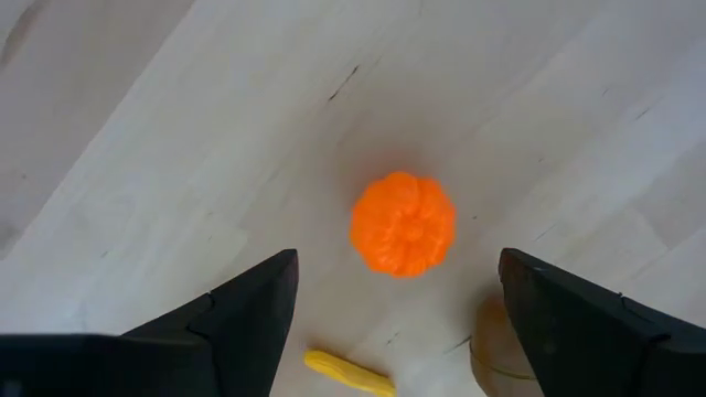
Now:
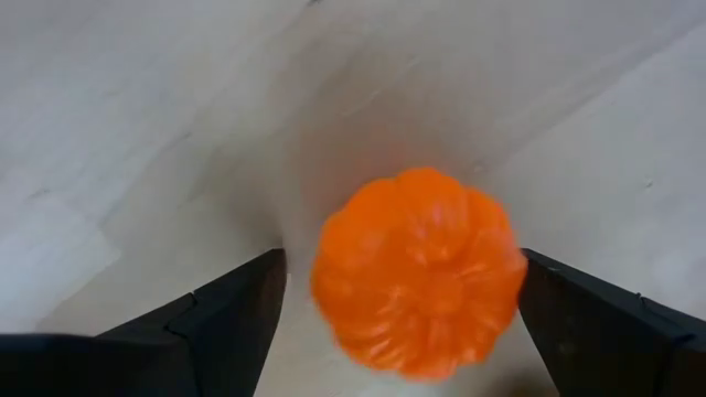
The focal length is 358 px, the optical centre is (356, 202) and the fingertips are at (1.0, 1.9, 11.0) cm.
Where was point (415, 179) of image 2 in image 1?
[395, 179]
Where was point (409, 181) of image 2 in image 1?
[390, 180]
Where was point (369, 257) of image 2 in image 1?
[377, 221]
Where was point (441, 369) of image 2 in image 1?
[417, 270]
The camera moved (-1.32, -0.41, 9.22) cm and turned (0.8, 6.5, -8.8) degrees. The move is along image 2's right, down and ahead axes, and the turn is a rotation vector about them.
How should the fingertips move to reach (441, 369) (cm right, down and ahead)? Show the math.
Match in image 1: (417, 270)
Lens distortion: small
With the camera's turn undone = (417, 270) rotated by (-0.8, -6.5, 8.8) degrees = (365, 280)
Disparity in y = 280 − 369 = -89 px
Pixels from centre = 280 − 202 = 78 px
Depth = (focal length × move down − pixels from centre × move ahead) / disparity = (358 × (-0.41) − 78 × 9.22) / (-89) = (-146.78 − 719.16) / (-89) = -865.94 / (-89) = 9.7 cm
Right of the camera = (x − centre x) × depth / focal length = (441 − 356) × 9.7 / 358 = 2.3 cm
Down from the camera = (y − centre y) × depth / focal length = (369 − 202) × 9.7 / 358 = 4.5 cm
From the fingertips = (right, down, depth) − fingertips = (2.3, 4.5, 9.7) − (1.0, 1.9, 11.0) = (1.3, 2.6, -1.3) cm
If I closed now, would that point be between the fingertips? no
